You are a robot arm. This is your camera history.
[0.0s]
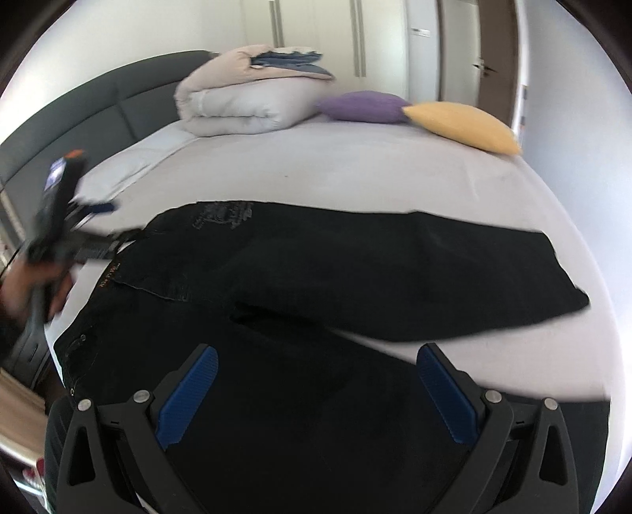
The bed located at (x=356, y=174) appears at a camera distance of 19 inches.
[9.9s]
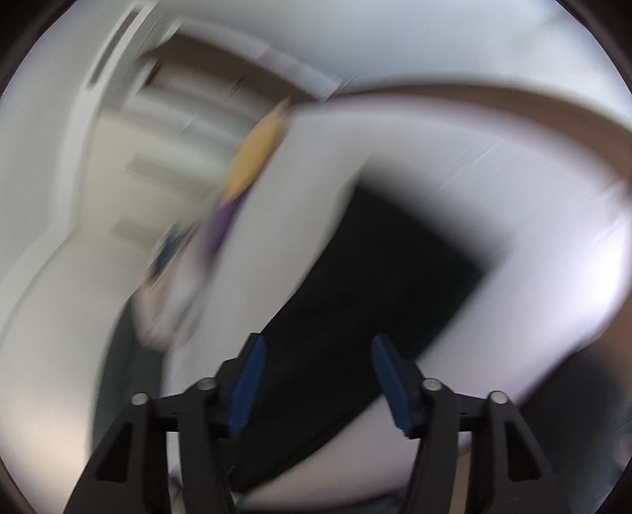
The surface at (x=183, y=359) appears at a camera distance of 54 inches.
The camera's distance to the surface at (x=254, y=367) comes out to 4 inches.
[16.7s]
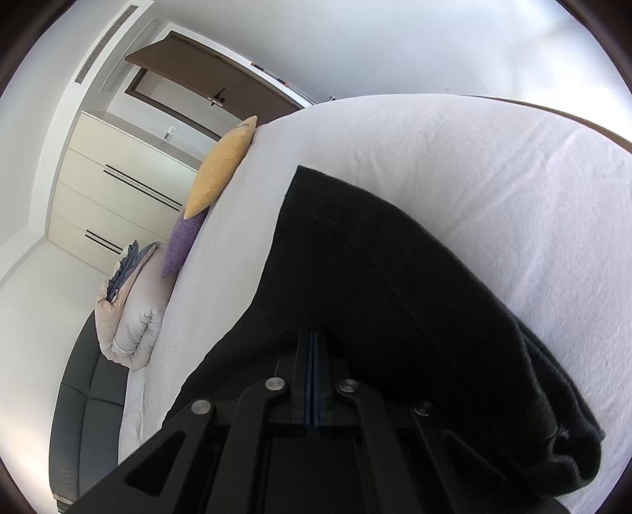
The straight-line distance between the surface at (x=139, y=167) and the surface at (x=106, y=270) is 49 inches.
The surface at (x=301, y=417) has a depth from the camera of 3 inches.
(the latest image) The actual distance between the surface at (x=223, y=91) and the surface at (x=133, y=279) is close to 80 inches.
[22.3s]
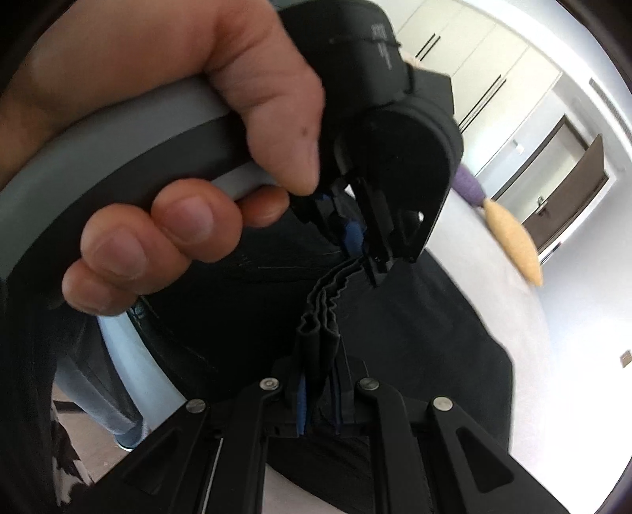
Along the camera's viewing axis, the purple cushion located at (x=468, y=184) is 34 inches out.
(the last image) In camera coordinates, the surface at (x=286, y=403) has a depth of 3 inches.
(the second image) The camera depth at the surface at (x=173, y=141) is 84 inches.
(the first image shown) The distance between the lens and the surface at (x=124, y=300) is 10 inches.
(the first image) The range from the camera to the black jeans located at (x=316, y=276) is 10 inches.
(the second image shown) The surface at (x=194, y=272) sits 44 inches from the camera.
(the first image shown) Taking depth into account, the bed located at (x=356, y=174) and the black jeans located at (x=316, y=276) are 13 inches apart.
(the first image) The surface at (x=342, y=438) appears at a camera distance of 6 inches.
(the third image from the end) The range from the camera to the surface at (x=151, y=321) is 48 inches.
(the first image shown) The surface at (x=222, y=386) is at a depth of 7 inches.
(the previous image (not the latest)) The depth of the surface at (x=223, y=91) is 72 inches.
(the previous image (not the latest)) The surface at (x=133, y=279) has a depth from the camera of 39 inches.
